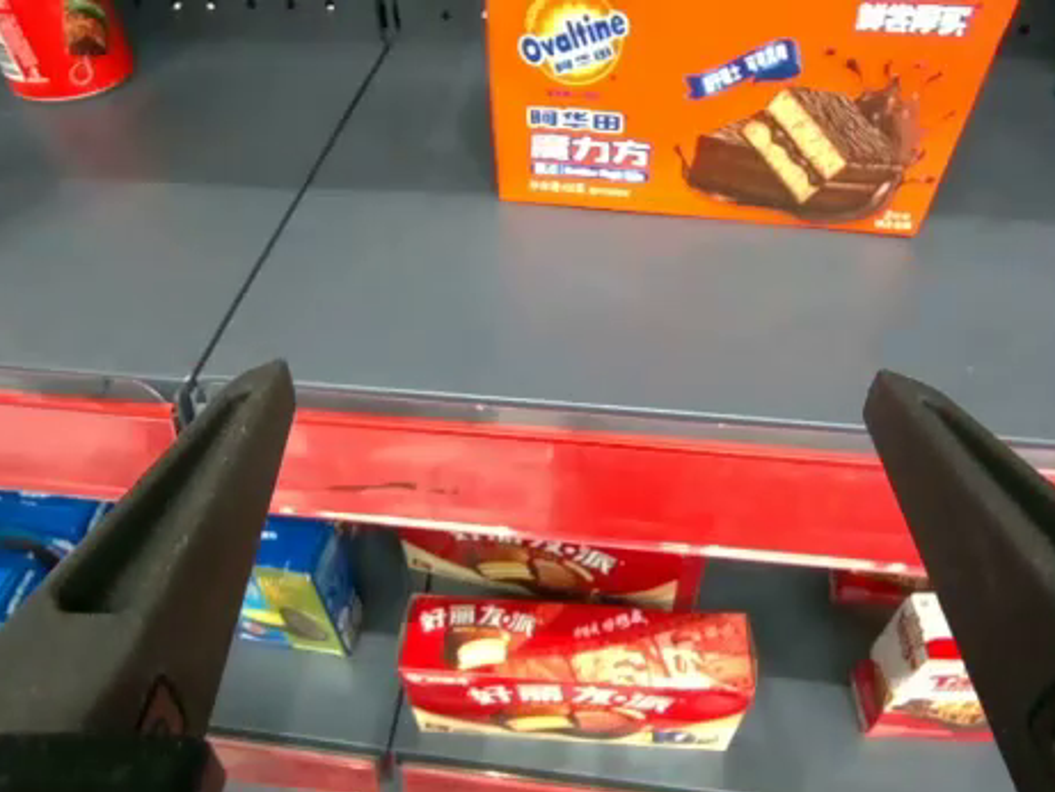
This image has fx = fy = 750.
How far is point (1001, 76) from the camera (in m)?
0.386
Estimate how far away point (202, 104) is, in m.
0.396
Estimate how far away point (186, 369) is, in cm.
26.5
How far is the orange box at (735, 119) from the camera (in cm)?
27.3
